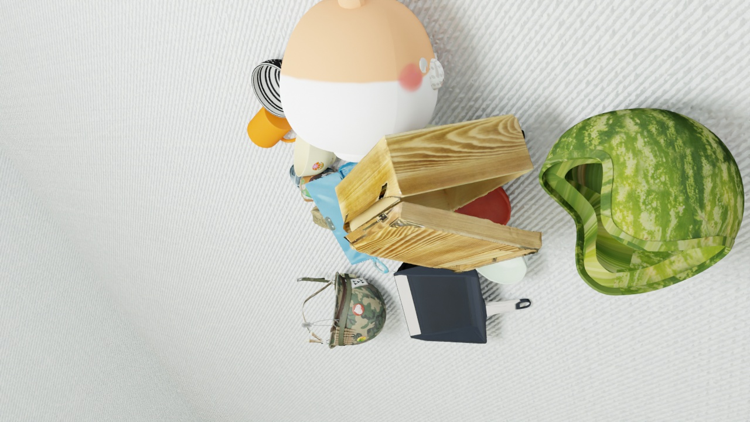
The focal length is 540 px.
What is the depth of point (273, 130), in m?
1.173
